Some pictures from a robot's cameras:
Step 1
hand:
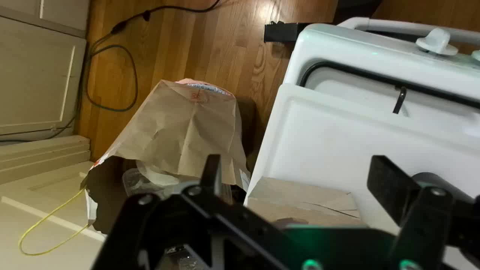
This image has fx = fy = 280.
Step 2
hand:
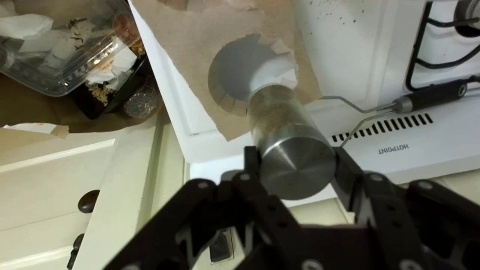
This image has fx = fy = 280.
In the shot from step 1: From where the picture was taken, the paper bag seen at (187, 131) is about 57 centimeters away.
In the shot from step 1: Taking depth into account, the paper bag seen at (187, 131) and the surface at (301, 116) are 30 centimeters apart.
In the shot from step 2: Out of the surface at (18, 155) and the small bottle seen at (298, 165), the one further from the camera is the surface at (18, 155).
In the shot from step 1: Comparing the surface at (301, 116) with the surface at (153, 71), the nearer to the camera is the surface at (301, 116).
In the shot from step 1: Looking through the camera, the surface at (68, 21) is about 141 centimeters away.
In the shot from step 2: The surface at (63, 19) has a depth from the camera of 44 centimeters.
